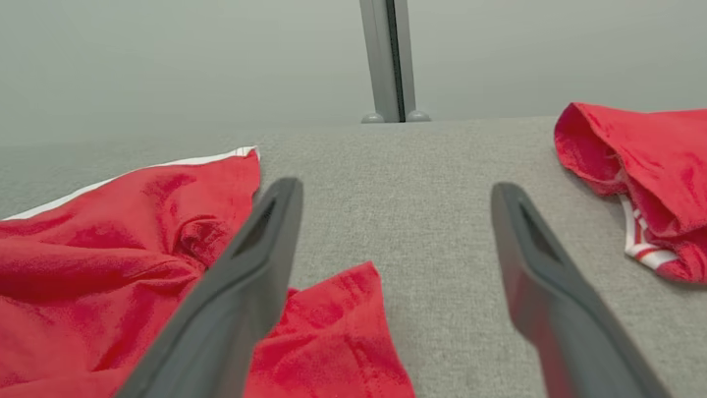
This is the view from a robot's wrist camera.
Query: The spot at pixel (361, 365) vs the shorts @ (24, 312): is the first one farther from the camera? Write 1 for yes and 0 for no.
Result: 0
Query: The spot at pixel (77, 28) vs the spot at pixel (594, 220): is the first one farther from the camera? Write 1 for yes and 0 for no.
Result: 1
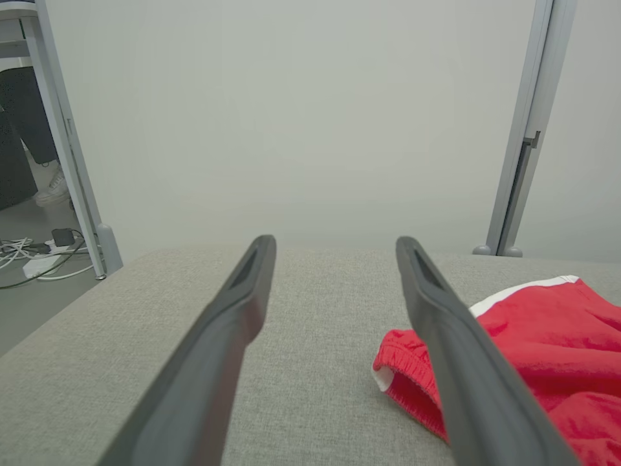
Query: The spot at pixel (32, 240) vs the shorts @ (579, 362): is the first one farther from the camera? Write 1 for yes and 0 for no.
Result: 1
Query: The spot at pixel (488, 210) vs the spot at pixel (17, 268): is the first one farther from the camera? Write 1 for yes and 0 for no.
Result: 0
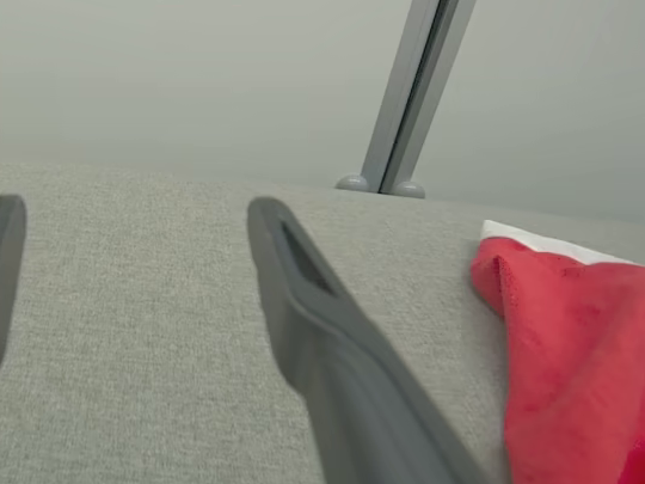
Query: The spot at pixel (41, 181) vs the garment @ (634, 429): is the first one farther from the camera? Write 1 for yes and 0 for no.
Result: 1
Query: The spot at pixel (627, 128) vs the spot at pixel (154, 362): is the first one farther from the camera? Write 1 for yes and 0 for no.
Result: 1
